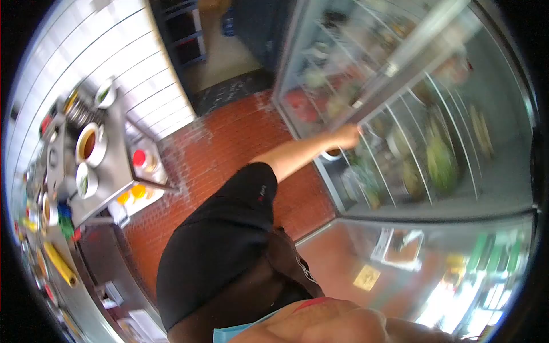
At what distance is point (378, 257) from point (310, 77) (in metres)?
1.338

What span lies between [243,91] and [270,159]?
135.9 cm

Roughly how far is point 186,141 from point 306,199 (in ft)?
3.777

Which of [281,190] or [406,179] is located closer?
[406,179]

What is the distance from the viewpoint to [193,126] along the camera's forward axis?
55.66 inches

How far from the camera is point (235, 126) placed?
4.875 feet

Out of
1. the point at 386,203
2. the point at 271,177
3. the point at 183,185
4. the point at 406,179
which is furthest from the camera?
the point at 183,185

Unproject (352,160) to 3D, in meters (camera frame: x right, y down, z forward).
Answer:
(0.479, -0.039, 1.032)

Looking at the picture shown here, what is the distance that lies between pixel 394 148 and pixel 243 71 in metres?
1.501

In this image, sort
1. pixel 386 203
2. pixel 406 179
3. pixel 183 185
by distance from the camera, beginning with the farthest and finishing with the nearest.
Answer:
1. pixel 183 185
2. pixel 386 203
3. pixel 406 179

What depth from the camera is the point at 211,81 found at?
5.002 feet

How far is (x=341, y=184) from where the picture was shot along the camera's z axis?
1.346m

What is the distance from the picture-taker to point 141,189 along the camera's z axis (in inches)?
33.55

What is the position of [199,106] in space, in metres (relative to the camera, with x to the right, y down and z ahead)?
(-0.711, -0.571, 1.476)

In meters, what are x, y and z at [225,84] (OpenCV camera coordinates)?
(-0.480, -0.800, 1.519)

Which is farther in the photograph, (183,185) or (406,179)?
(183,185)

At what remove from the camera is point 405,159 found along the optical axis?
0.797 m

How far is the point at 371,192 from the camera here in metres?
0.998

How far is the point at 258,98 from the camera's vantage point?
1513mm

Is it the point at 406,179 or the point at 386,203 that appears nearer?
the point at 406,179

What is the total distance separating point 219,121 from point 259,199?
4.483 feet

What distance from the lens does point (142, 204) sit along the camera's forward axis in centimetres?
92.7

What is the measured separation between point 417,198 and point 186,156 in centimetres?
174.7
